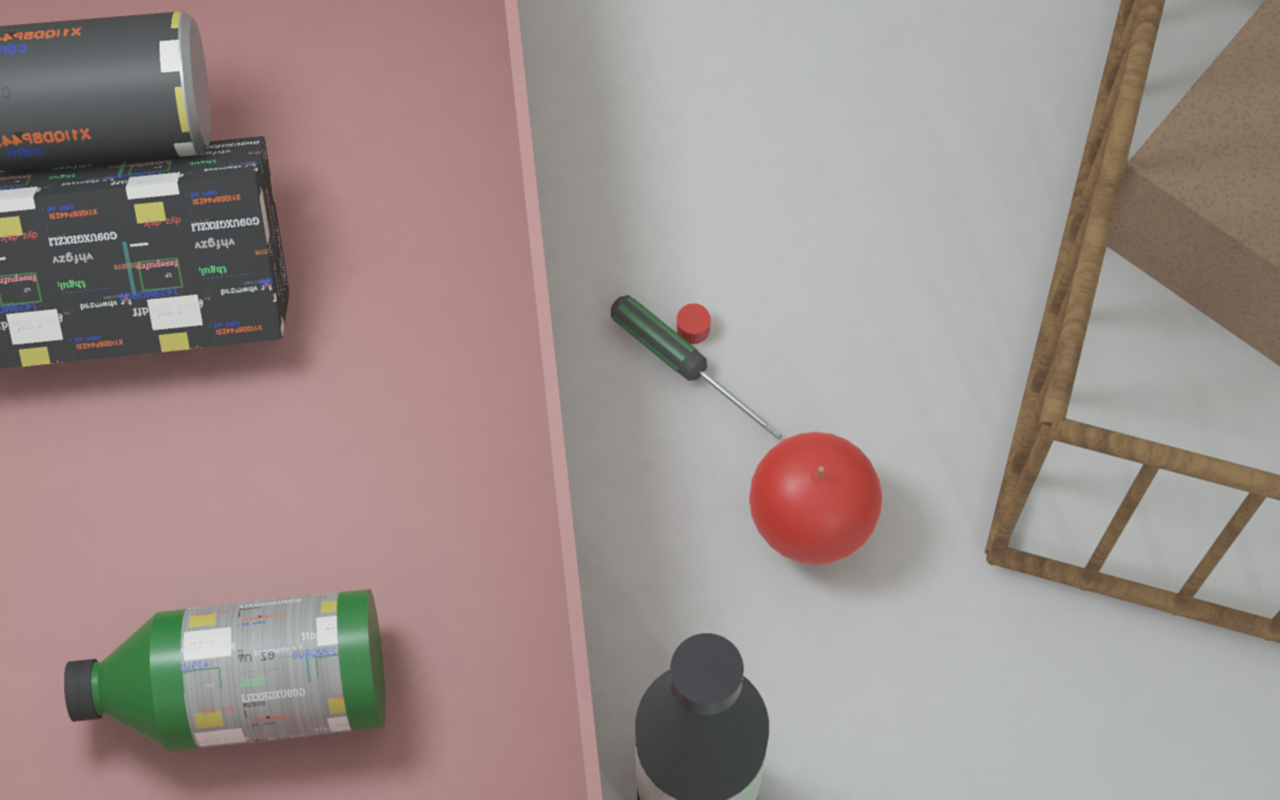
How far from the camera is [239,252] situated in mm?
1135

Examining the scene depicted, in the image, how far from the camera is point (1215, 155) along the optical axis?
3.772 ft

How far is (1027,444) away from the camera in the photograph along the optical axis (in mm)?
1121

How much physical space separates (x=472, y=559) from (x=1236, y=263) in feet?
1.40

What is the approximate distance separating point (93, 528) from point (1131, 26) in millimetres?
615

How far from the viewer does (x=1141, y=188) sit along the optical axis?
115.6 cm

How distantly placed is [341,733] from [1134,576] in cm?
41.8

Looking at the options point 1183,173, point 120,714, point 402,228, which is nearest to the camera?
point 120,714

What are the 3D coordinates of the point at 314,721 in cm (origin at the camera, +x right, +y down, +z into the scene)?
(-15.8, 15.6, 107.1)

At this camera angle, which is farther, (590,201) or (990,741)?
(590,201)

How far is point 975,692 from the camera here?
3.698 ft

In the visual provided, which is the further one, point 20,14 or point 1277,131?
point 20,14

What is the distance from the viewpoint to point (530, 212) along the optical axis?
43.35 inches

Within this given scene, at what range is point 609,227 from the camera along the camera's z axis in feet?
4.04

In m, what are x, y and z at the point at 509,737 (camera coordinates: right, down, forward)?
(-0.066, 0.171, 1.116)

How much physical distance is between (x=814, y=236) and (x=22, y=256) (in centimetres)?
42.6

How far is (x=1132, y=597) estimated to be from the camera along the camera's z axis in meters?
1.14

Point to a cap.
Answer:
[693,323]
